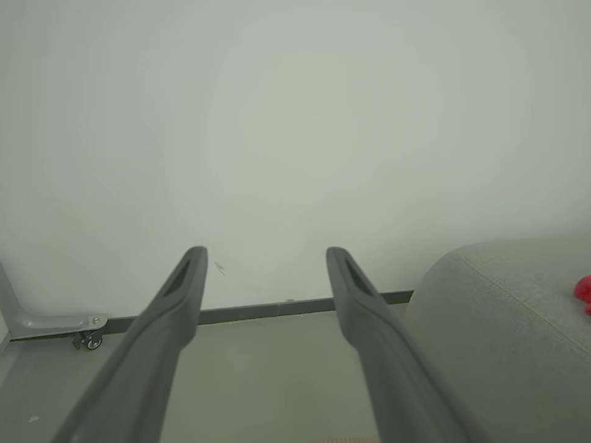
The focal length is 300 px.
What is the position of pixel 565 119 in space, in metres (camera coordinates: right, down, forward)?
(0.741, -0.282, 0.850)

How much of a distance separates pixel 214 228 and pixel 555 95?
3.121 feet

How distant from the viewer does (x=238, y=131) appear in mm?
666

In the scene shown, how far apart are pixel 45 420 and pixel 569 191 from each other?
154.0 cm

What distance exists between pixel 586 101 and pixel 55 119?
1.315m

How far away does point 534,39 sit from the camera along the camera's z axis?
72.9cm

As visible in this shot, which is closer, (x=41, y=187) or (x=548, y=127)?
(x=41, y=187)

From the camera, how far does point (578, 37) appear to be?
751 millimetres

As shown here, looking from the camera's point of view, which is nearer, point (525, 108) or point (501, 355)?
point (501, 355)

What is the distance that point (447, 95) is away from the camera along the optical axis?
29.23 inches

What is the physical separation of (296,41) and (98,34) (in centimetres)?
37.9

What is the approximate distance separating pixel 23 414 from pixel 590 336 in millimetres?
1009

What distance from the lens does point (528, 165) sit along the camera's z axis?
89.2cm

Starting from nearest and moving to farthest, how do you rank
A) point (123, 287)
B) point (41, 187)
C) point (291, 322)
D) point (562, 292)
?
point (562, 292) < point (41, 187) < point (123, 287) < point (291, 322)

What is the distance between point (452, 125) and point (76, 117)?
0.864 metres

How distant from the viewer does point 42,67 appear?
0.528 metres

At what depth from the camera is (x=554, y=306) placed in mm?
458

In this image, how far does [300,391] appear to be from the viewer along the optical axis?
0.682m

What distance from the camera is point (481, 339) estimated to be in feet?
1.697

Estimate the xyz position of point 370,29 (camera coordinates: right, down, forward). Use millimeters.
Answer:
(156, -400, 641)

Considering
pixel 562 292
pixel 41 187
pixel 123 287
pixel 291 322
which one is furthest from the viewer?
pixel 291 322

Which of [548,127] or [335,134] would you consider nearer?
[335,134]

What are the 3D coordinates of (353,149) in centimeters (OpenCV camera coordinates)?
(13.8, -17.5, 74.6)
